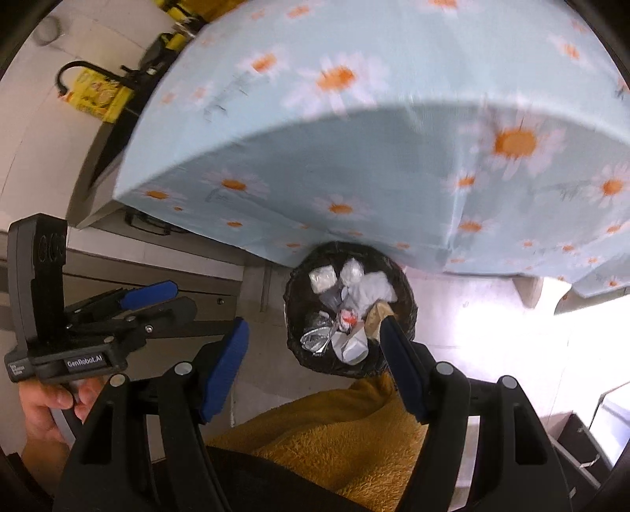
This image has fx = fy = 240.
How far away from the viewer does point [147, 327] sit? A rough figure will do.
roughly 12 cm
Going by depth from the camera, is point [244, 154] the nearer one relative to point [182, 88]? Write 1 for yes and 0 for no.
1
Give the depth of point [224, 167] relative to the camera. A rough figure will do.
roughly 16 cm
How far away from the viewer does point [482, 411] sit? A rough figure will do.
roughly 6 cm
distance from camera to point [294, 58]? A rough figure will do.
roughly 12 cm
